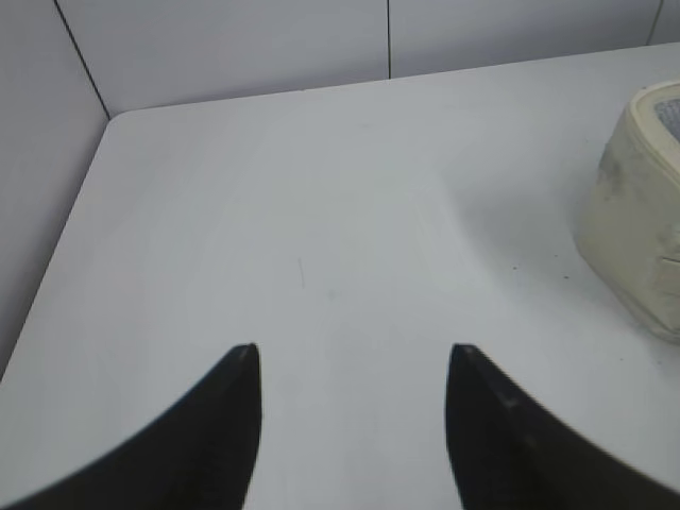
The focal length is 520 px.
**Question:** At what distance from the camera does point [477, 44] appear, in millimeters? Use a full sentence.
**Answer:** From the lens, point [477, 44] is about 755 mm away.

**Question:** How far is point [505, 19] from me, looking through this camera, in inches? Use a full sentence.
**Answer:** Seen from the camera, point [505, 19] lies at a depth of 29.0 in.

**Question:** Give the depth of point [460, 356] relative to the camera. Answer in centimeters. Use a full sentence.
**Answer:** The camera is separated from point [460, 356] by 11.1 cm.

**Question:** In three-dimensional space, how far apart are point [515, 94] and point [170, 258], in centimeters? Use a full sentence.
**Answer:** Point [515, 94] and point [170, 258] are 46.4 cm apart.

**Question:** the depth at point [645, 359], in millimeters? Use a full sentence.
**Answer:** From where the picture was taken, point [645, 359] is about 391 mm away.

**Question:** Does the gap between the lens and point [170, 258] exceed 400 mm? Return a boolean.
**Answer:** true

